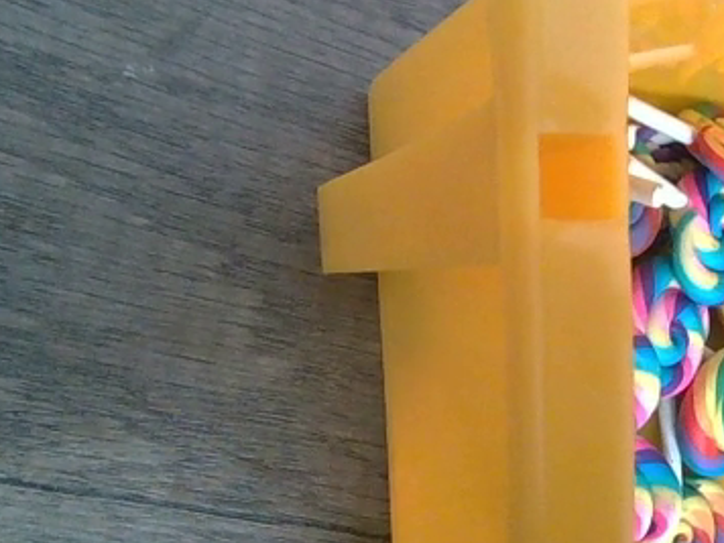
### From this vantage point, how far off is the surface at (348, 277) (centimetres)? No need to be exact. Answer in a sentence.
The surface at (348, 277) lies at roughly 14 cm from the camera.

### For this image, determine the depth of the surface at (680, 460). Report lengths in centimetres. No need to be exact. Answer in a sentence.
The surface at (680, 460) appears at a camera distance of 15 cm.

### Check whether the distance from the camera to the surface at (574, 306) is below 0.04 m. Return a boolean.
False

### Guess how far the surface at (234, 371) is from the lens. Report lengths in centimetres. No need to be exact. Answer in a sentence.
The camera is separated from the surface at (234, 371) by 14 cm.

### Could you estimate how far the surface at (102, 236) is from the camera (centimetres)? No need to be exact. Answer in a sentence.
The surface at (102, 236) appears at a camera distance of 13 cm.

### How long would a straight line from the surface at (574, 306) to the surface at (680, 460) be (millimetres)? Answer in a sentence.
The actual distance between the surface at (574, 306) and the surface at (680, 460) is close to 100 mm.

